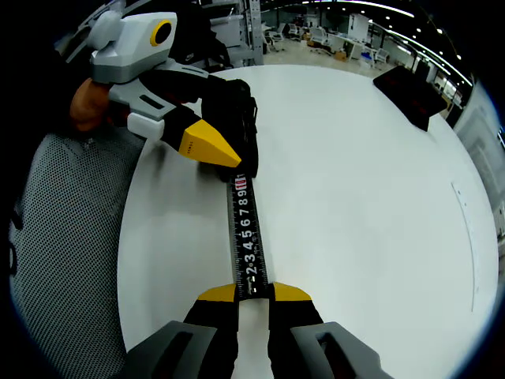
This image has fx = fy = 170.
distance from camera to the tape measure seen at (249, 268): 11.1cm
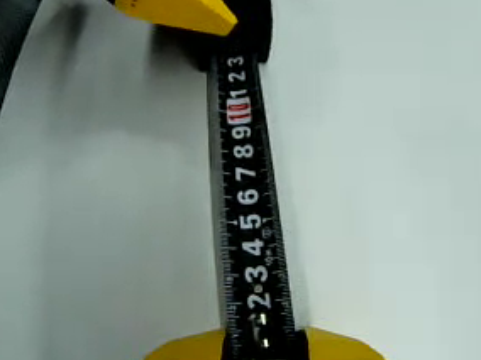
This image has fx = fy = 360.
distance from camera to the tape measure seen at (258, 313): 10.8cm
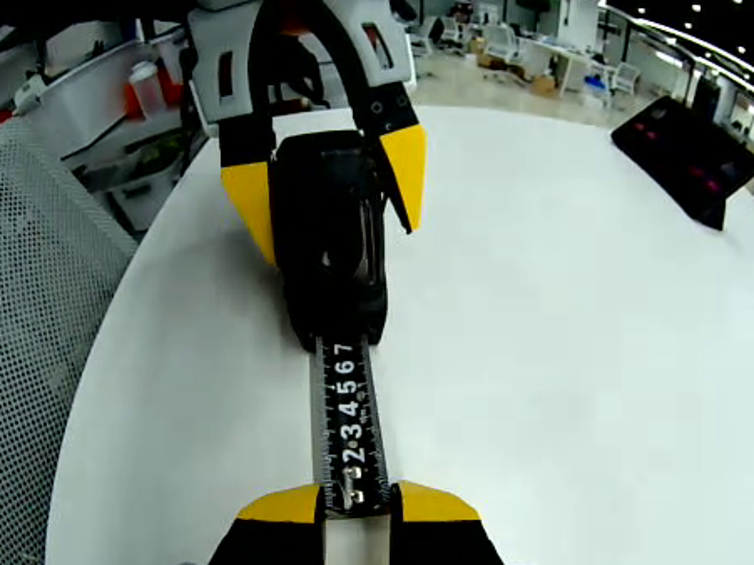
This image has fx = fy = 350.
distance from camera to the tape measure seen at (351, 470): 12.1cm
